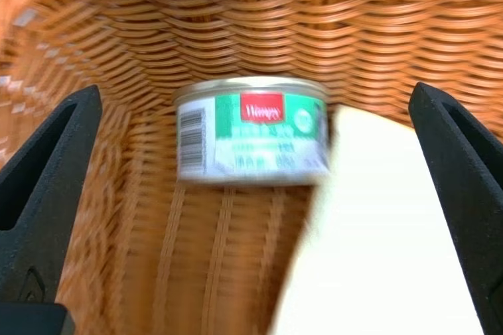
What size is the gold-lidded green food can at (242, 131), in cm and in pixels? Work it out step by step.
Real size ≈ 7.0 cm
Opposite edges: (177, 132), (327, 130)
Size in pixels = √((327 − 177)² + (132 − 130)²) = 150 px
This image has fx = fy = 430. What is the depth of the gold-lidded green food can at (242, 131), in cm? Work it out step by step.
Depth = focal length × real size ÷ size in pixels = 430 × 7.0 ÷ 150 = 20.1 cm
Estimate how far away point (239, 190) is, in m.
0.214
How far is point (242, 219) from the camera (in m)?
0.211
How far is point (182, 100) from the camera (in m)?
0.203
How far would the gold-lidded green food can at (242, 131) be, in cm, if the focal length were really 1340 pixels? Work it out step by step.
Depth = focal length × real size ÷ size in pixels = 1340 × 7.0 ÷ 150 = 62.5 cm
